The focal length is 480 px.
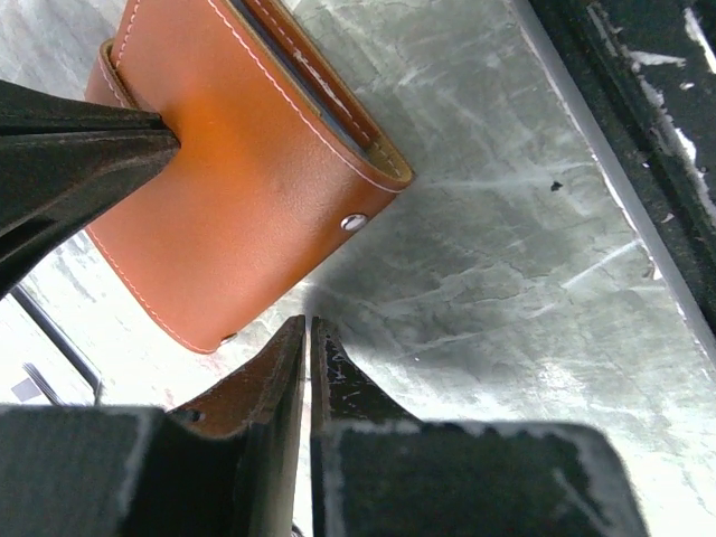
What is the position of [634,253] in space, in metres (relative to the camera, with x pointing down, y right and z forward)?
(-0.003, 0.055, 0.099)

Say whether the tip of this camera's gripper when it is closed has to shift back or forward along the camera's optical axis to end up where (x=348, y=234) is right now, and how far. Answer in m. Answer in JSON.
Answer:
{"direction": "back", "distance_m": 0.028}

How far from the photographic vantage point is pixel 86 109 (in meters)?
0.109

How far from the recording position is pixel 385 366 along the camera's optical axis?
0.478ft

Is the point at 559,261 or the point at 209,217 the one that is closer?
the point at 559,261

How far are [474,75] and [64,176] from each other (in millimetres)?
86

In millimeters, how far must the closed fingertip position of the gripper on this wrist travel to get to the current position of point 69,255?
135

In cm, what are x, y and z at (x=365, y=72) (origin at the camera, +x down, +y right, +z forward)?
(-4.4, 0.1, 11.0)

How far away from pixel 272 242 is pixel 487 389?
6.9 cm

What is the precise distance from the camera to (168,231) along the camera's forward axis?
14.3 centimetres

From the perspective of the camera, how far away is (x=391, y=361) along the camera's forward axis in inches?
5.65

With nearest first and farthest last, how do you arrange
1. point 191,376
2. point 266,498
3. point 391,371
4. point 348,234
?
point 266,498 < point 348,234 < point 391,371 < point 191,376

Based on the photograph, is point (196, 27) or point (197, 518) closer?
point (197, 518)

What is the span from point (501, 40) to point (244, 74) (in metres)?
0.056

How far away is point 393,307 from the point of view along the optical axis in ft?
0.441

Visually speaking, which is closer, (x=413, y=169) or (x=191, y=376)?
(x=413, y=169)

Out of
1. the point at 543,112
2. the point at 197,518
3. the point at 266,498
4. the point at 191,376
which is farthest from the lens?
the point at 191,376

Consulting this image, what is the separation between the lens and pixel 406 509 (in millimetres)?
30

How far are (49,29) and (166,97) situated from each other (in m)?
0.072

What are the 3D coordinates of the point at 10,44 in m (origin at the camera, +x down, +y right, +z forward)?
(-0.083, -0.128, 0.169)

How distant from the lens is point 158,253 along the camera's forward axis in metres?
0.149

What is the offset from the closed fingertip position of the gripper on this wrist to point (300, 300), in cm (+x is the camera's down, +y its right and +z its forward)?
(-0.8, -0.3, 0.3)

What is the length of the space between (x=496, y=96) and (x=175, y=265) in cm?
10.4

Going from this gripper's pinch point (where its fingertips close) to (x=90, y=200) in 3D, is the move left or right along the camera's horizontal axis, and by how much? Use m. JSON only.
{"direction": "left", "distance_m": 0.051}

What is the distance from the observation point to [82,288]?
0.724ft

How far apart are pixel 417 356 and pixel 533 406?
32 millimetres

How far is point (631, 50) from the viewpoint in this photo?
8.5cm
